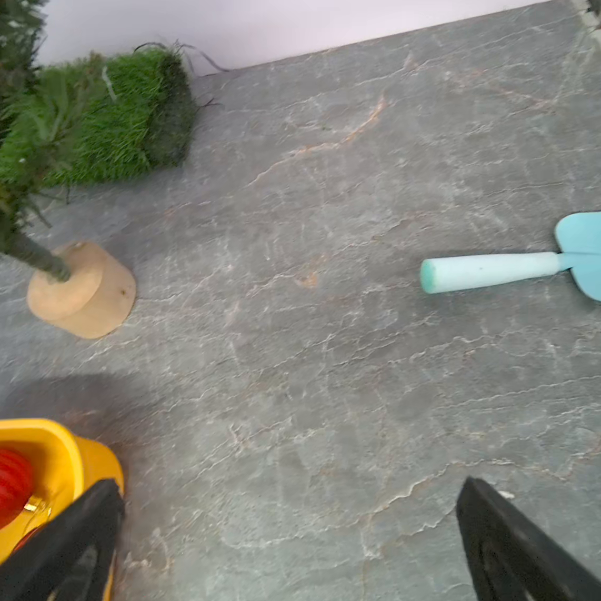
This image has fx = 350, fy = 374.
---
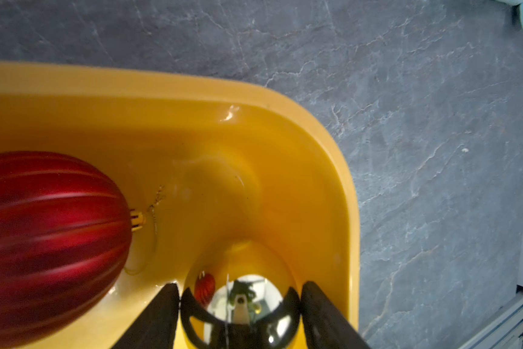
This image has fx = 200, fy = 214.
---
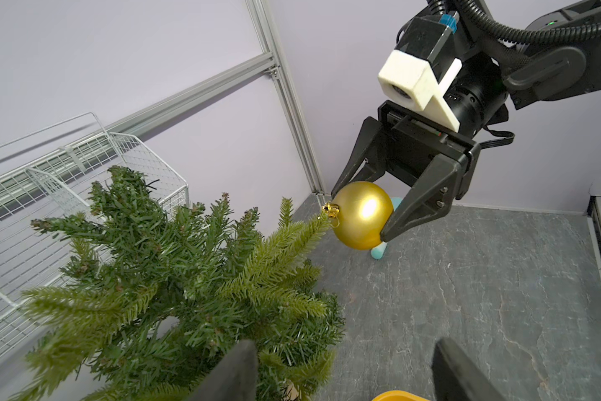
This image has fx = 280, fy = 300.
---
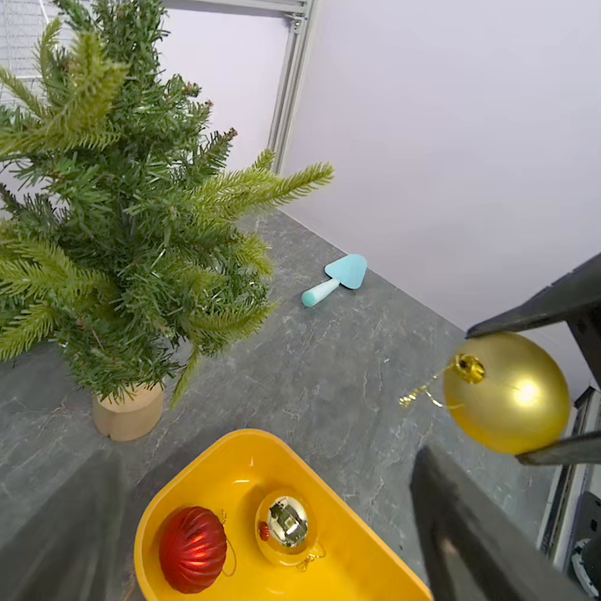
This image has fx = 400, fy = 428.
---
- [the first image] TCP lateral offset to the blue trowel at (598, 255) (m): 0.236 to the right
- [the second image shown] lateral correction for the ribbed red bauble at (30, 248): left
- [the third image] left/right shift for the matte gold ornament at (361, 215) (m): 0.018 to the right
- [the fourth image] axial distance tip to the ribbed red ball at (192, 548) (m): 0.123
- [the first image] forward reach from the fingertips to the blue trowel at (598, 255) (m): 0.196
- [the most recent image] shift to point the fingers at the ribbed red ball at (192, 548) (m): 0.055 to the left and 0.265 down
